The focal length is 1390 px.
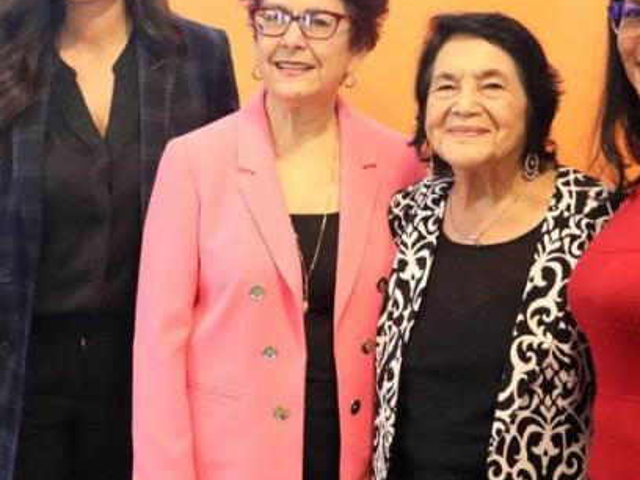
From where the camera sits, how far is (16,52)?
96.4 inches

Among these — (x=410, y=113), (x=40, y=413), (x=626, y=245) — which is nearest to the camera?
(x=626, y=245)

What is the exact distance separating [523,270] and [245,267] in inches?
17.2

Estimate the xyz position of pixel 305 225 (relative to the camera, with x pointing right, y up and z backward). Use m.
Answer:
(-0.03, 0.02, -2.30)

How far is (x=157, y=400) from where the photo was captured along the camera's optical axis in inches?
89.4

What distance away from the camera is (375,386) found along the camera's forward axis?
2.25m

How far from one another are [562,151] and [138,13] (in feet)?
3.59

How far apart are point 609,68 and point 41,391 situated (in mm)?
1091

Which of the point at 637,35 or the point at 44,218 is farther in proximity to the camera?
the point at 44,218

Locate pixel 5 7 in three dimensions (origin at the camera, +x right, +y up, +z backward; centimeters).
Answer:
(-56, 42, -246)

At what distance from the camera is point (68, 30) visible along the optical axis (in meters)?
2.54

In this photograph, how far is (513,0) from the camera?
3.11 metres

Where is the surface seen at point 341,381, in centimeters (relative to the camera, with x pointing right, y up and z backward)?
(3, -23, -224)

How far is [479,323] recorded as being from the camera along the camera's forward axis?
2126 mm

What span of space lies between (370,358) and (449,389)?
0.59 feet

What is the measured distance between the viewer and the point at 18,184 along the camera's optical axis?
2.40 metres

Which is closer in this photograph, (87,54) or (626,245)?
(626,245)

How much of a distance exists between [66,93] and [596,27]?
1.21 meters

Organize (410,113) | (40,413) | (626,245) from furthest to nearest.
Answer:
(410,113) → (40,413) → (626,245)

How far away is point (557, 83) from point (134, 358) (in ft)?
2.72

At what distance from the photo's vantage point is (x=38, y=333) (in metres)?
2.42

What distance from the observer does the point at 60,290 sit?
2406 millimetres

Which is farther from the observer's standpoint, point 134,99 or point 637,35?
point 134,99
